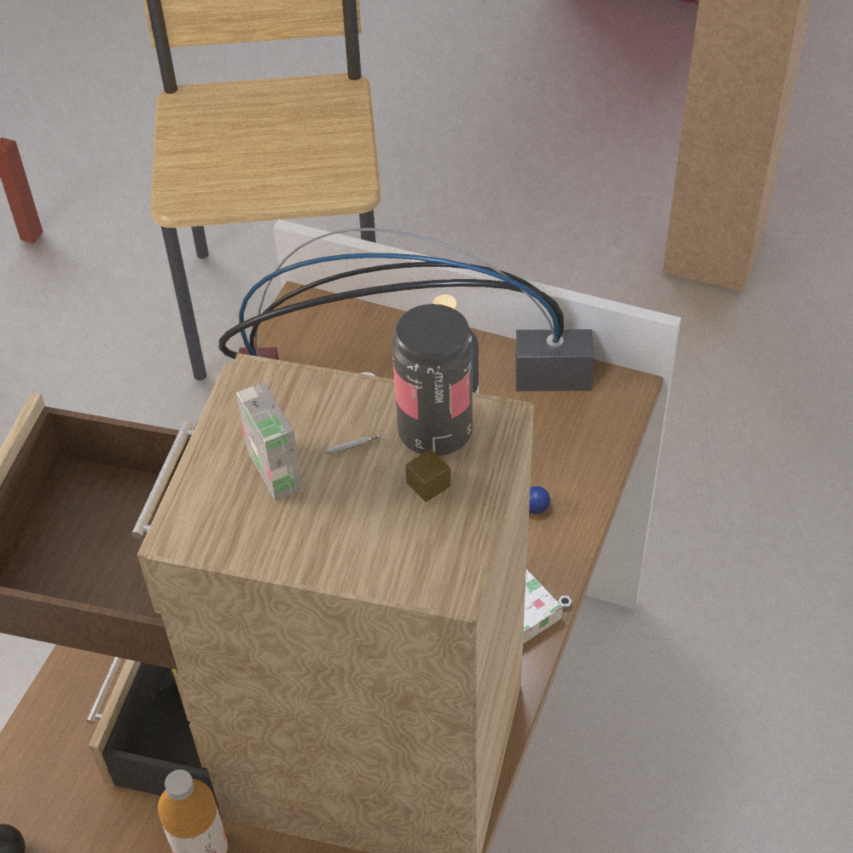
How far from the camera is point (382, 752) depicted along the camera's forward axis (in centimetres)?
151.9

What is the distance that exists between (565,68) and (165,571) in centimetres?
271.0

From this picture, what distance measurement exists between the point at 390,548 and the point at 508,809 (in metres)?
1.228

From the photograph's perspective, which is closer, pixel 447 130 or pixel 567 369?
pixel 567 369

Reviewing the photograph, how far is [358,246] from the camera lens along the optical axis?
88.42 inches

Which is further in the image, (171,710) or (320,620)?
(171,710)

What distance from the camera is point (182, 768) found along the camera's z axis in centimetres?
170.4

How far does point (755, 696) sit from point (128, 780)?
1237 mm

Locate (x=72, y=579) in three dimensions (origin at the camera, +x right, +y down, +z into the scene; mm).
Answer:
(-388, 167, 1587)

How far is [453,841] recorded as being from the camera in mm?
1642

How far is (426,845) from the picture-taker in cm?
166.8

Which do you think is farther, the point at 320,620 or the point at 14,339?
the point at 14,339

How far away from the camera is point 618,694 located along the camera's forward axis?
2.571 m

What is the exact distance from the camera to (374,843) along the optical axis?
1699 millimetres

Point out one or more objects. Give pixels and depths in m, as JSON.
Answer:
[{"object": "plug", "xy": [351, 444], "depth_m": 1.415}, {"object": "box", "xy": [269, 440], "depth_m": 1.315}]

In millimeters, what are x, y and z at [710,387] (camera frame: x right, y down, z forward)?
(595, -81, 3037)

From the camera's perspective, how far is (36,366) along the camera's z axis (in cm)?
312.7

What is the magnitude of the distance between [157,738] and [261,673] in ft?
1.411
